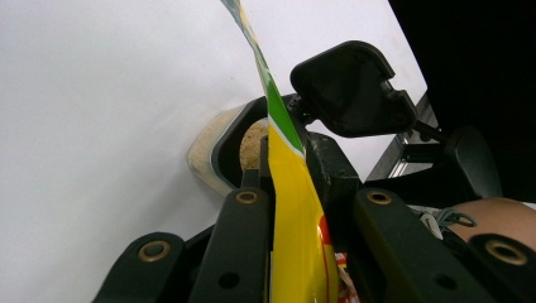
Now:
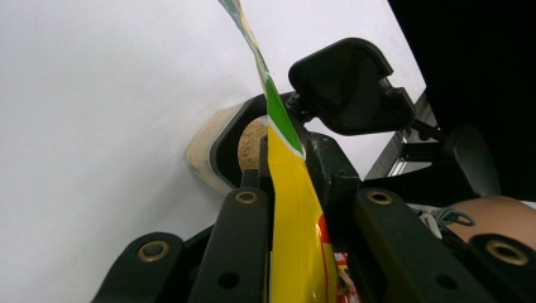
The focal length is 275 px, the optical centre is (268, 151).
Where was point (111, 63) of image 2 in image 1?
[114, 65]
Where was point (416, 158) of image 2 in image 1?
[417, 159]
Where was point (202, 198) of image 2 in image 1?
[204, 199]
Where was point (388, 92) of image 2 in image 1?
[390, 95]
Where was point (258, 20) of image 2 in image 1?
[260, 22]
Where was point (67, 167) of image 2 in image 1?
[69, 168]
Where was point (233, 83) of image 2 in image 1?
[234, 85]
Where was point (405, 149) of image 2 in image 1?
[406, 150]
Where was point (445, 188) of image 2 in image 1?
[446, 190]
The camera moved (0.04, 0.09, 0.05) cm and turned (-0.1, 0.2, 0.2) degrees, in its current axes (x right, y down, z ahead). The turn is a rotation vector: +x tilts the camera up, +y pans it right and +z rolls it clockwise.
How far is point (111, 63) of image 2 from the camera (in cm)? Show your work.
In image 1: (114, 65)
Lens distortion: small
Corrected for the turn = (114, 65) rotated by (0.1, -0.2, -0.2) degrees = (112, 65)
Parallax in y = 65 - 63 = 2 px, too small to triangulate
Estimated depth ≈ 22.2 cm
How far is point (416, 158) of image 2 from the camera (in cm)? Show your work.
In image 1: (417, 159)
Lens distortion: small
Corrected for the turn = (417, 159) rotated by (0.1, -0.2, -0.2) degrees = (416, 158)
Parallax in x = 416 - 416 = 0 px, too small to triangulate
Estimated depth ≈ 137.8 cm
